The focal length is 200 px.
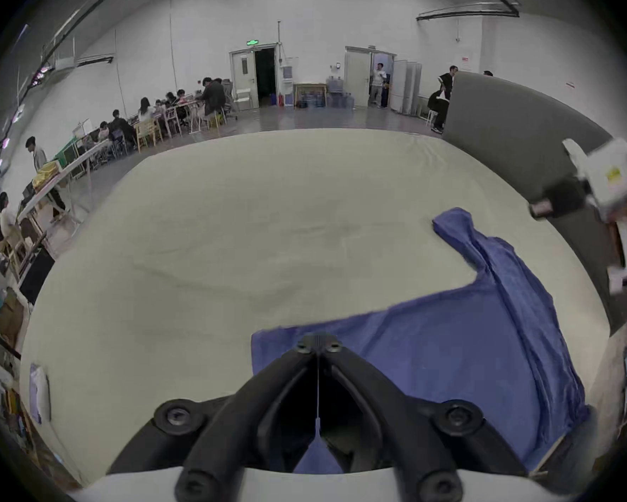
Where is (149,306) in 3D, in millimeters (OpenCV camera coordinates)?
(-284, 99, 266)

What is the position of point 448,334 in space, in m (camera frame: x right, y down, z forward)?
(0.196, 0.124, 0.234)

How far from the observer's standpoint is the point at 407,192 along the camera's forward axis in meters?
0.499

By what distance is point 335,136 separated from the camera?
0.866m

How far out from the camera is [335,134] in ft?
2.956

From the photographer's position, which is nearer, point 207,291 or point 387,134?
point 207,291

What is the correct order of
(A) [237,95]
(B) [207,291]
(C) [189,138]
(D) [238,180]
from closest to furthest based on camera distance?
(B) [207,291] → (D) [238,180] → (C) [189,138] → (A) [237,95]

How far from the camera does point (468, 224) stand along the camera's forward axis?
1.196 feet

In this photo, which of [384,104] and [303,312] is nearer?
[303,312]

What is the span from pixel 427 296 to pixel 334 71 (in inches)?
279.08

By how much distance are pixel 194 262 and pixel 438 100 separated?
5.614m

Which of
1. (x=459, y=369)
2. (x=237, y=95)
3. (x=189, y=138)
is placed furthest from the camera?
(x=237, y=95)

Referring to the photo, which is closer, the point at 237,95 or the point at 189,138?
the point at 189,138

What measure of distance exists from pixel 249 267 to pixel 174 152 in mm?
1059

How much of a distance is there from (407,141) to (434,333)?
1.007m

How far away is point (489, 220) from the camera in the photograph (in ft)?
1.393

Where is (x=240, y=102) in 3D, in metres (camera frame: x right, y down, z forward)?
(-2.258, -4.549, 4.821)

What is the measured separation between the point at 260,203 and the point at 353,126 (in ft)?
11.918

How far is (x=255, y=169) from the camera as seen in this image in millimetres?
609

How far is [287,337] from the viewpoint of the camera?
9.75 inches

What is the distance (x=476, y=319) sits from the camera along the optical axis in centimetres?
24.3

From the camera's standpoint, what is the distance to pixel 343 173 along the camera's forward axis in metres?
0.571

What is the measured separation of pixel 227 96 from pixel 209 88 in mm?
699
